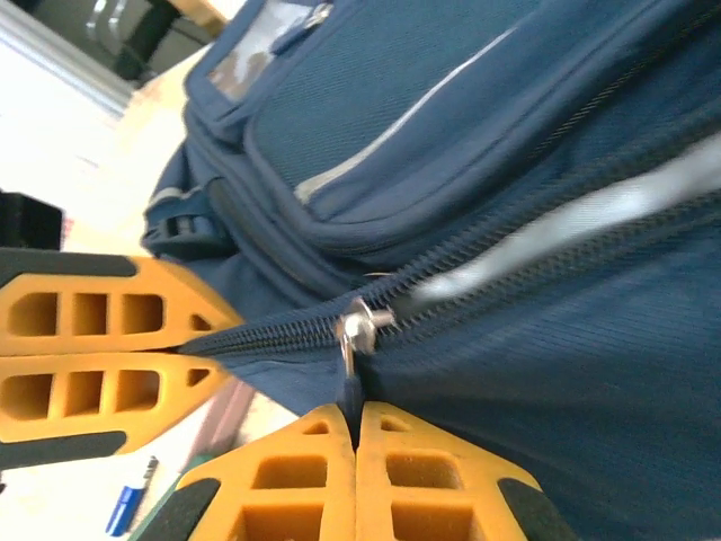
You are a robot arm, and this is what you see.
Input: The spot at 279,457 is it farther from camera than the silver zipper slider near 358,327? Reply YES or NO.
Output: NO.
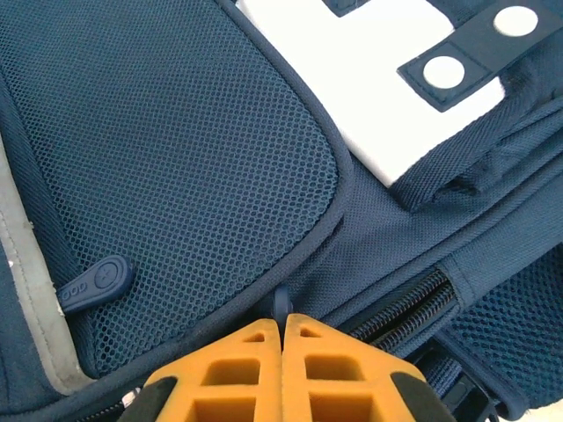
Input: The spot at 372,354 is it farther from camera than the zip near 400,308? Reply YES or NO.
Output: NO.
